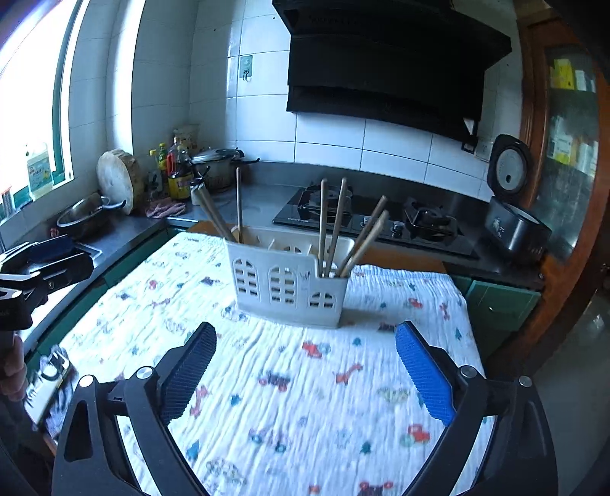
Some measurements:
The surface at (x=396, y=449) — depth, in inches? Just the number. 8.1
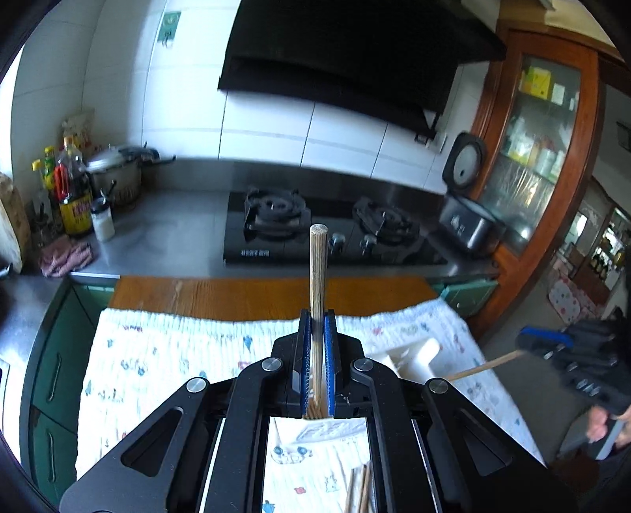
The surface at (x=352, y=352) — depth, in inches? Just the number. 3.5
